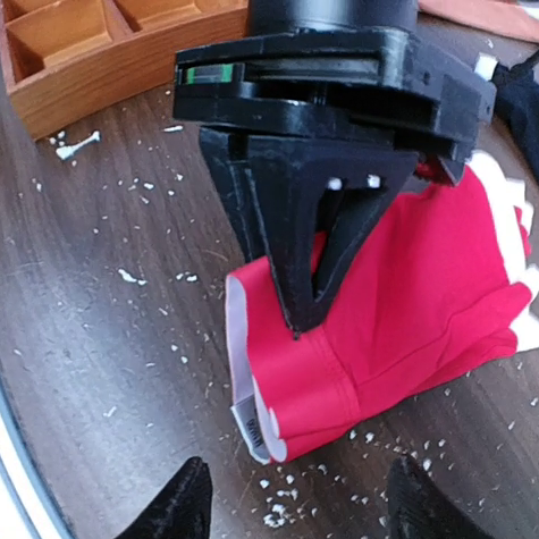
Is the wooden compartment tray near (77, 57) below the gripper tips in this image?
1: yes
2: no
2

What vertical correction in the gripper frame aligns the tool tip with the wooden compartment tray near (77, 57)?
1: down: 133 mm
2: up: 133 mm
2

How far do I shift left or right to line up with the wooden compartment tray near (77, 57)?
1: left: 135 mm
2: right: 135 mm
1

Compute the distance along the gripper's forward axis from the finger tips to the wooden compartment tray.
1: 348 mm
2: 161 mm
2

